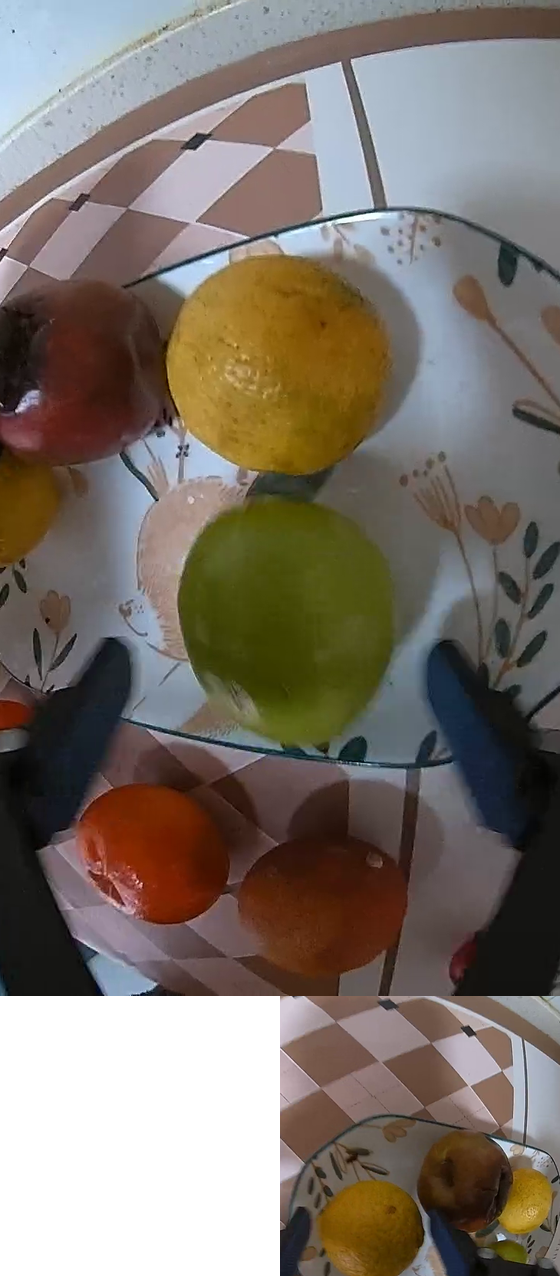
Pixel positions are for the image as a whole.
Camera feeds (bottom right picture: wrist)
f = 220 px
depth of the checkered mat at [353, 1053]
Give it in cm. Round it. Leave out the unit.
16

Between pixel [431, 1170] and pixel [344, 1030], how much farther out is the latter, in cm? Round it. Leave out the unit.
2

What's the distance to pixel [286, 1081] from the camera position, in cm? Round it. Leave out the unit.
14

how far between pixel [286, 1081] and pixel [344, 1030]
Give it in cm. Round it. Leave out the unit.
6

